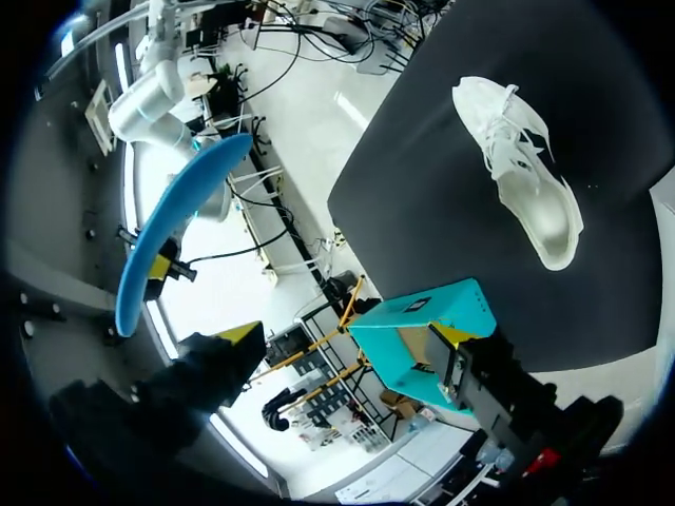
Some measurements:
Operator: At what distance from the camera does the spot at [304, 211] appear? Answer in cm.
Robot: About 287.9cm.
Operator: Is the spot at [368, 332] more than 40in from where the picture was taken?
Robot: No.
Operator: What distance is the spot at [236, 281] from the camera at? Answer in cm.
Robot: About 278.0cm.
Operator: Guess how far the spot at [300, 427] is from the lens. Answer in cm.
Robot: About 239.6cm.
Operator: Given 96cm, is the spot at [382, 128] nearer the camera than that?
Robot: Yes.
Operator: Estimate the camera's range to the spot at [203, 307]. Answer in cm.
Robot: About 250.1cm.
